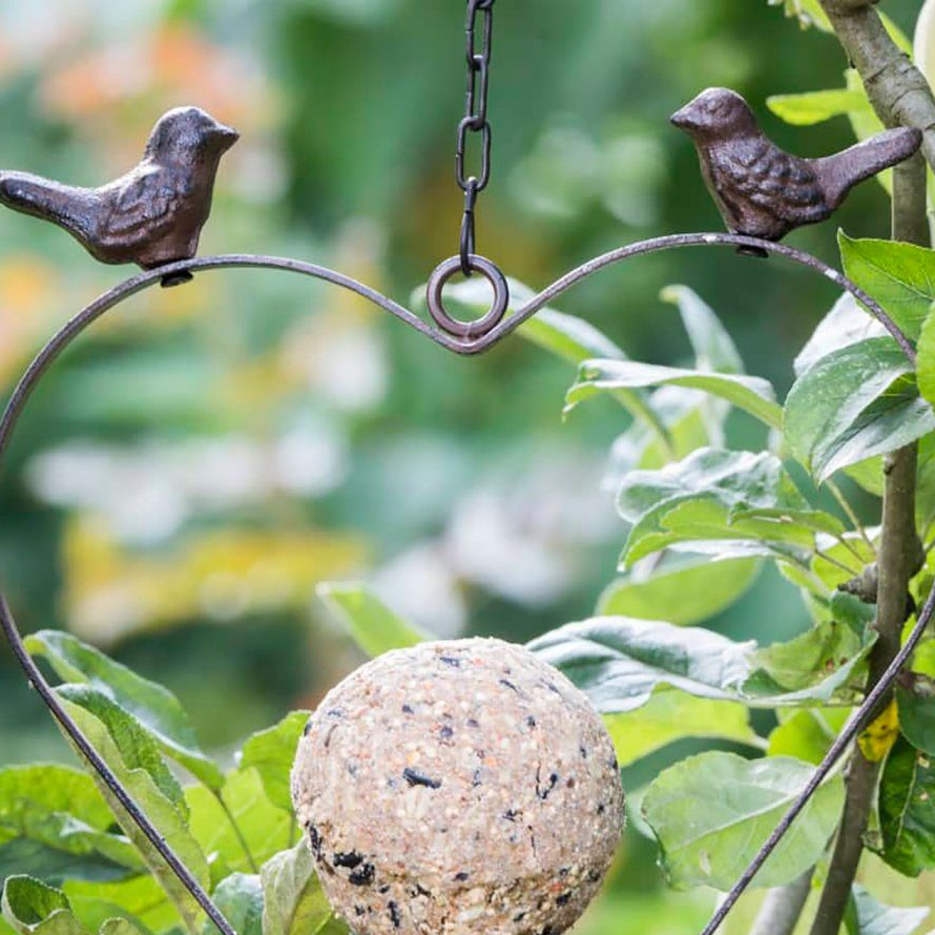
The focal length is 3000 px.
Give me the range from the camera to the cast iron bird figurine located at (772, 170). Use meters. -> 0.602 meters
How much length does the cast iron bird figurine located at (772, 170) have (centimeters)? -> 4.9 centimeters
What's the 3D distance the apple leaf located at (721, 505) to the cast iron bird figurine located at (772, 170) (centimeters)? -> 9.6 centimeters
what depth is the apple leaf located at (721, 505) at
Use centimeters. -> 67.3 centimeters
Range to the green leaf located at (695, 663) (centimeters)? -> 69.6 centimeters
